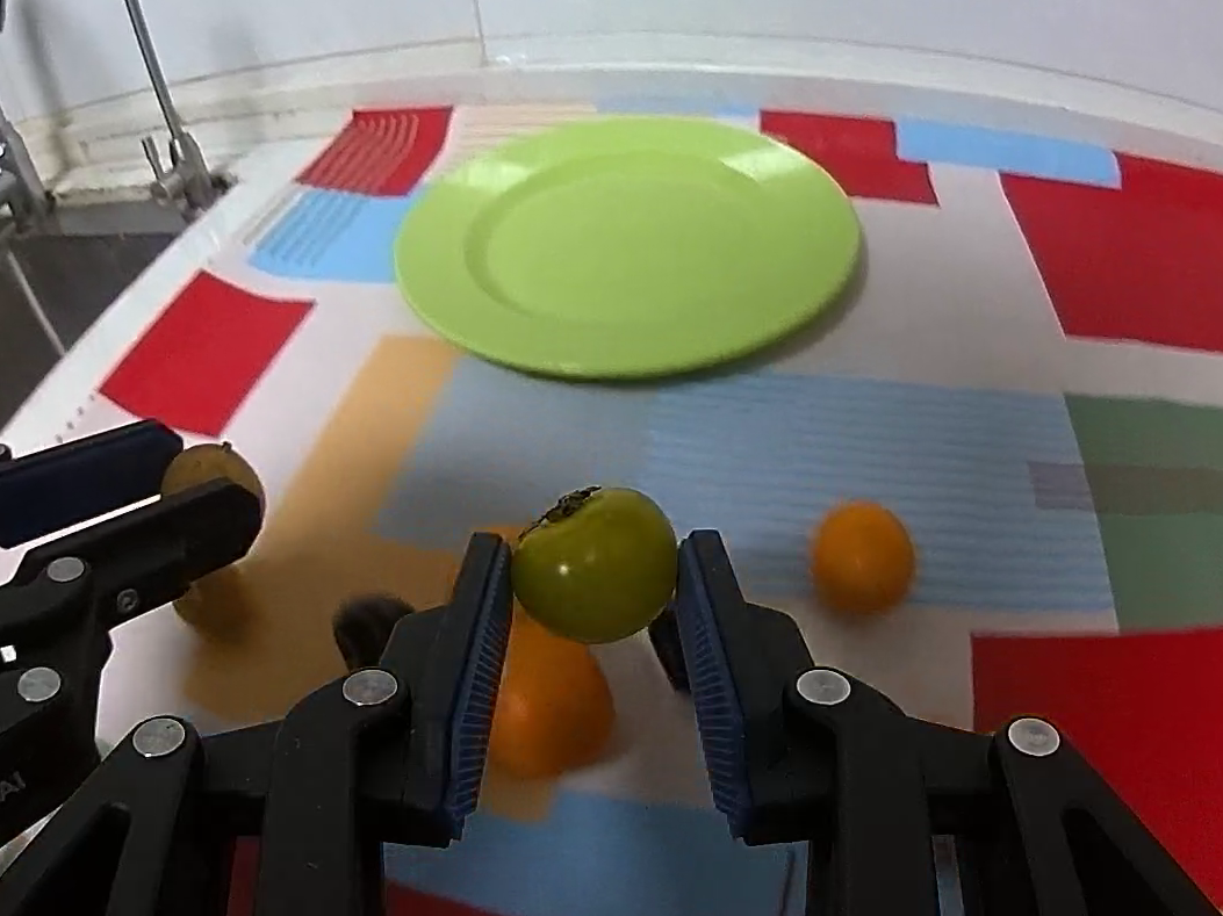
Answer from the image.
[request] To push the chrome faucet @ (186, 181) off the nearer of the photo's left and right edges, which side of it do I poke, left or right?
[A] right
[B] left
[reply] A
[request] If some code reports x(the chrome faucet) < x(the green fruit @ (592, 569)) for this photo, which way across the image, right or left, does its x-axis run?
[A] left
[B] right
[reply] B
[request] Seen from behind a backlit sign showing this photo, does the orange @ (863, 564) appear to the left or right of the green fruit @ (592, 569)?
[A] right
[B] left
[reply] B
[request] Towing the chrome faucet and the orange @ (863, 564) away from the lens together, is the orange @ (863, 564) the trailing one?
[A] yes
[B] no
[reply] A
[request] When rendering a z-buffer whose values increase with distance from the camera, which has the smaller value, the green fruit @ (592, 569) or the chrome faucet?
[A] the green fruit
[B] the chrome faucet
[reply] A
